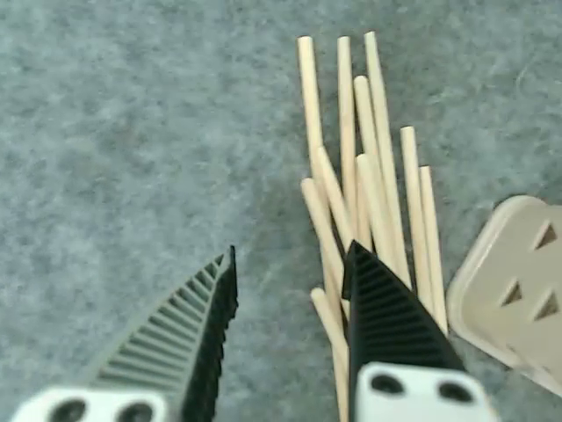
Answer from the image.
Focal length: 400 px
(1) Depth check: which is nearer the camera, the spot at (507, 229) or the spot at (54, 193)?
A. the spot at (54, 193) B. the spot at (507, 229)
Solution: A.
(2) The spot at (520, 66) — depth?
A. 721 mm B. 183 mm C. 457 mm D. 289 mm
Solution: B.
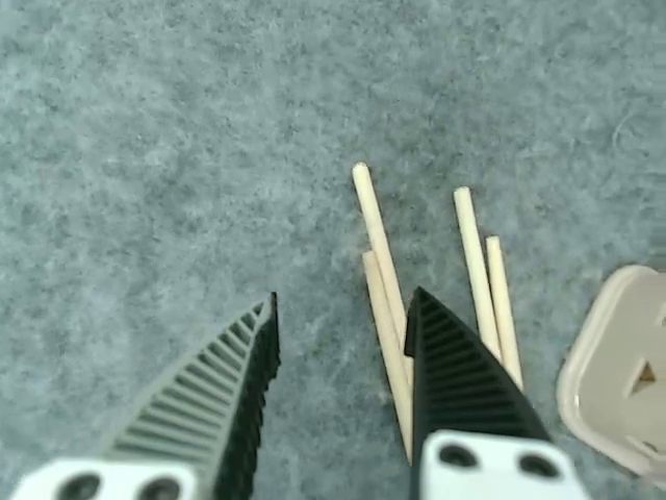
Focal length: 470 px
(3) Depth check: which is nearer the camera, the spot at (103, 334) or the spot at (604, 147)?
A. the spot at (604, 147) B. the spot at (103, 334)
Solution: B.
(4) The spot at (125, 444) — depth?
A. 18 mm B. 38 mm C. 80 mm D. 8 mm
Solution: C.
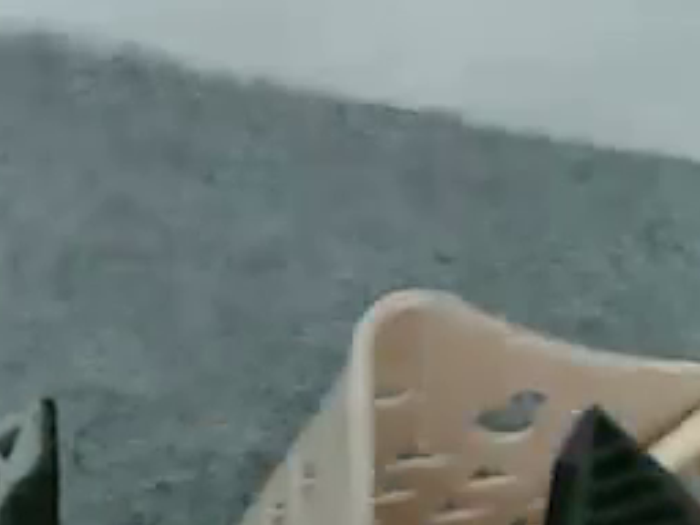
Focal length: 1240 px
(5) Depth check: which is nearer the camera, the spot at (143, 348) or the spot at (12, 488)?
A. the spot at (143, 348) B. the spot at (12, 488)
Solution: B.
(6) The spot at (266, 414) — depth?
A. 518 mm B. 758 mm C. 354 mm
Solution: C.
